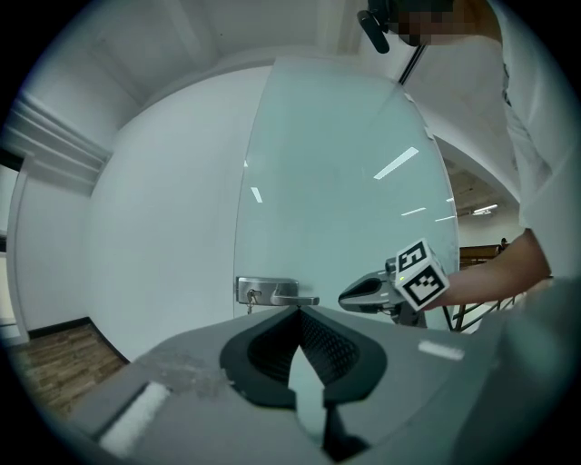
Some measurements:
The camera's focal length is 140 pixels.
Query: What's the distance from my viewpoint to the spot at pixel (326,347)? Tell me briefly.
Result: Looks like 6.9 centimeters.
Query: What's the distance to the spot at pixel (375,303) from the camera position? Tell me briefly.
Result: Somewhere near 19.3 centimeters.
Query: I'd like to know which is nearer the camera: the spot at pixel (406,272) or the spot at pixel (392,268). Tell me briefly.
Result: The spot at pixel (406,272) is closer.
Query: What is the true 3D distance from the spot at pixel (375,303) to the spot at pixel (392,268)? Tell me briefly.
Result: ~7.0 centimeters
Query: How far does the spot at pixel (399,265) lie from the point of view of this shot? Tell me briefly.
Result: Estimated at 18.5 centimeters.
Query: dist the spot at pixel (399,265) to the spot at pixel (406,272)? Tell me briefly.
Result: roughly 2.3 centimeters
